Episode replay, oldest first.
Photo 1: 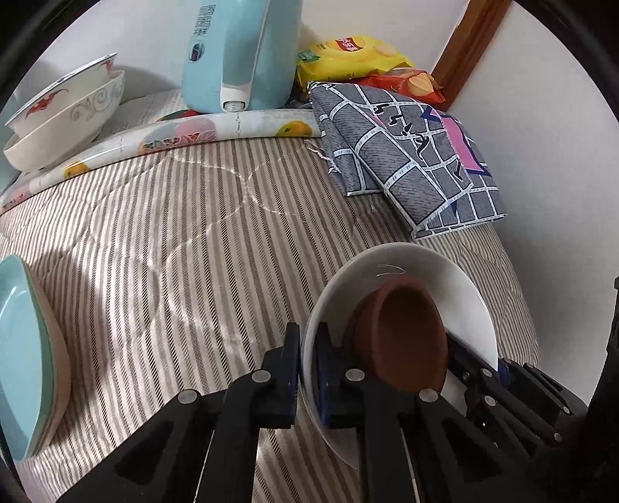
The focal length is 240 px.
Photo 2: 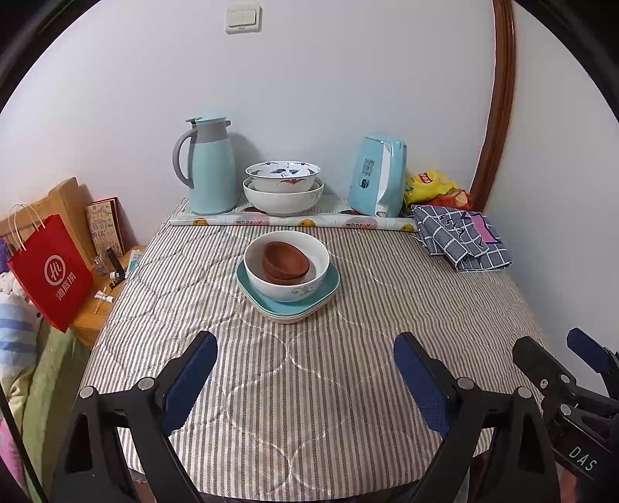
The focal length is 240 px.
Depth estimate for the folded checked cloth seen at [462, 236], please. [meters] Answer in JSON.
{"result_m": 0.496}
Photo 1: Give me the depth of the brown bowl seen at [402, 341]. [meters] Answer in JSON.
{"result_m": 0.124}
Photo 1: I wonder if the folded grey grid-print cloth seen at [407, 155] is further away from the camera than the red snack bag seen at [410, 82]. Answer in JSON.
{"result": false}
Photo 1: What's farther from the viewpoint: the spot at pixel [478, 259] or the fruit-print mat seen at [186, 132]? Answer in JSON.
{"result": "spot at pixel [478, 259]"}
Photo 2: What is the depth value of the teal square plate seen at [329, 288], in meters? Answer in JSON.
{"result_m": 0.349}
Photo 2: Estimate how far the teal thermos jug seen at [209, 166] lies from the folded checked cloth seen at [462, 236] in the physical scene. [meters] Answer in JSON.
{"result_m": 0.632}
